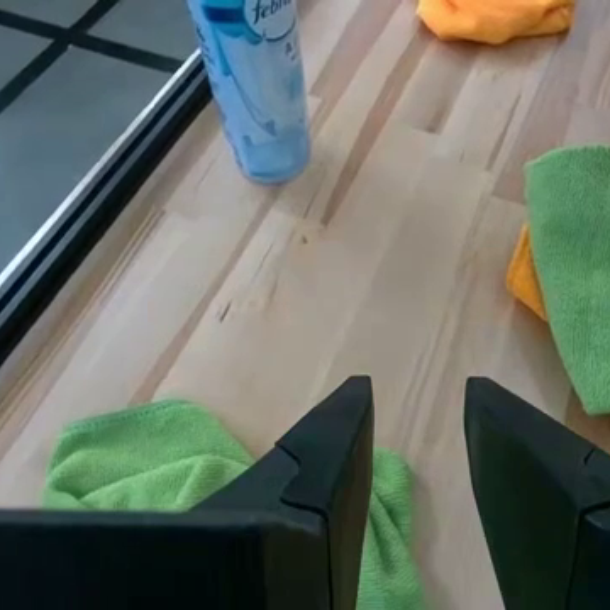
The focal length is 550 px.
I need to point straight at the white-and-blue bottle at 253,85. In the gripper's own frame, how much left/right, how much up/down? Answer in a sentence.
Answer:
It's 8.3 cm to the left and 7.0 cm up in the gripper's frame.
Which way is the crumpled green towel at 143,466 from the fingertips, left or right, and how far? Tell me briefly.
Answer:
Close to 13.2 cm to the left.
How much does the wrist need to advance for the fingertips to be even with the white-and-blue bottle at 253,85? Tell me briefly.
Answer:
That'd be 25.2 cm.
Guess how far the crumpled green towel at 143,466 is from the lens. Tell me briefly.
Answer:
It's 28.6 cm away.
